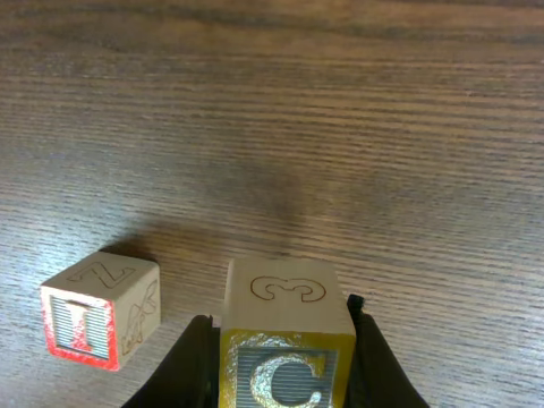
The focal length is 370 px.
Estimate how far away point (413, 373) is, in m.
0.134
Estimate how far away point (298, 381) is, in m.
0.081
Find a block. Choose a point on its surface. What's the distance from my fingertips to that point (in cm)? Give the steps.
Where the fingertips would meet: at (261, 337), depth ≈ 9.5 cm
Block: at (100, 298), depth ≈ 12.2 cm
Forward = object depth − fingertip depth = 12.2 − 9.5 = 2.7 cm
Right of the fingertips ≈ -5.4 cm
Down from the fingertips ≈ -0.3 cm
Straight-line distance = √(forward² + right² + down²) = √(2.7² + (-5.4)² + (-0.3)²) = 6.0 cm
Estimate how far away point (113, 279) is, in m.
0.133
